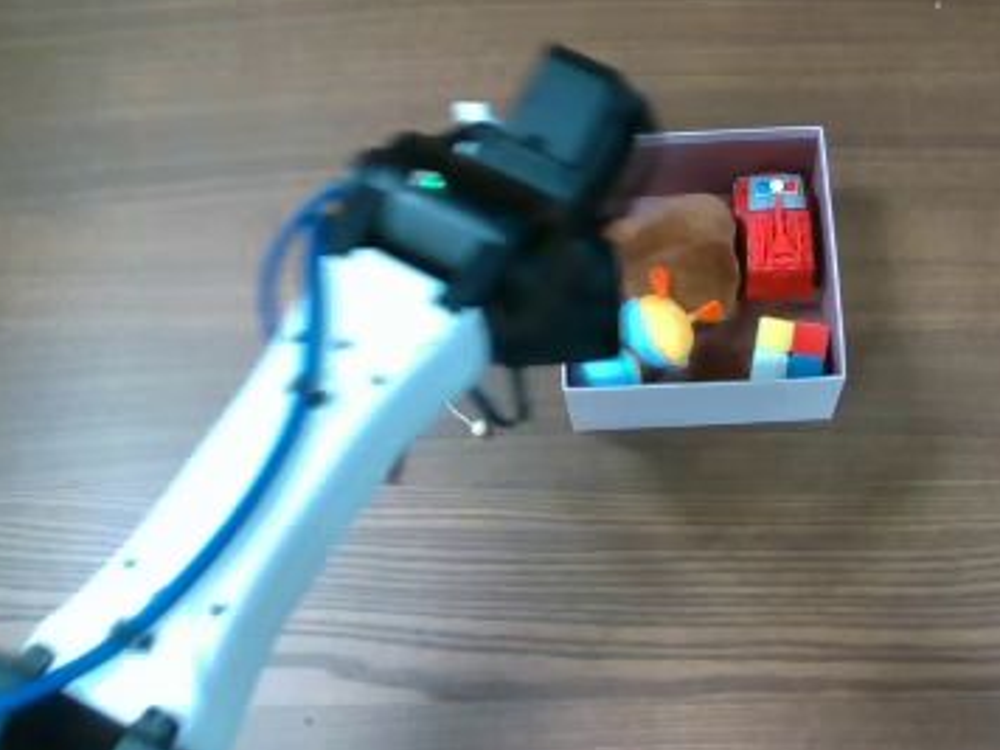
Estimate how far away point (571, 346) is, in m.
0.66
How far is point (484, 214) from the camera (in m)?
0.48
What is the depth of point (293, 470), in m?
0.44
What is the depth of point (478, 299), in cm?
47.6
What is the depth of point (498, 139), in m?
0.55
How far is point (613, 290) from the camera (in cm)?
68.7
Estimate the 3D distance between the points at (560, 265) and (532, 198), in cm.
4.0
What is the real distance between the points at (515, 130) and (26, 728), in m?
0.29
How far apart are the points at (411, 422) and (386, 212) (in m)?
0.08
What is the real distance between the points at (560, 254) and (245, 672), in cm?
19.6
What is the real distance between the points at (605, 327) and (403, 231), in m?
0.20
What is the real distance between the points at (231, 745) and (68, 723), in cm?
7.1
